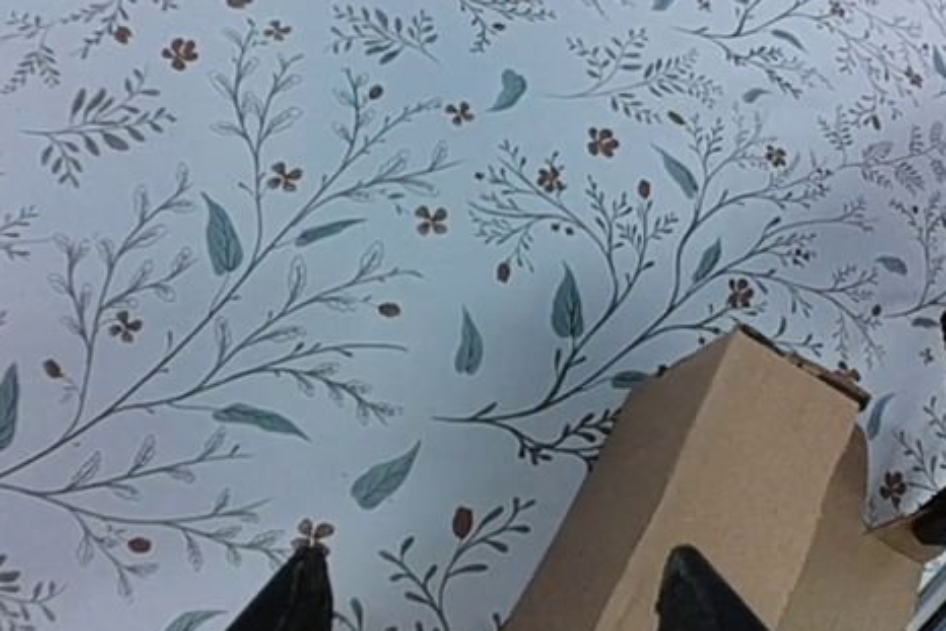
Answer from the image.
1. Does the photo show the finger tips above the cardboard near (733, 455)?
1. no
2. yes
1. no
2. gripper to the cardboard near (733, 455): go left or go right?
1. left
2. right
2. right
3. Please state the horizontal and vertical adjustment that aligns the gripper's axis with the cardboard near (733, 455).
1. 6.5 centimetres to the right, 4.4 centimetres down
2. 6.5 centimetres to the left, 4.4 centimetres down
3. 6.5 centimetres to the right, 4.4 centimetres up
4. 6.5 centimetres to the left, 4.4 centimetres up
1. 6.5 centimetres to the right, 4.4 centimetres down
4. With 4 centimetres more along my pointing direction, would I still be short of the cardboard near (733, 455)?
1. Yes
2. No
1. Yes
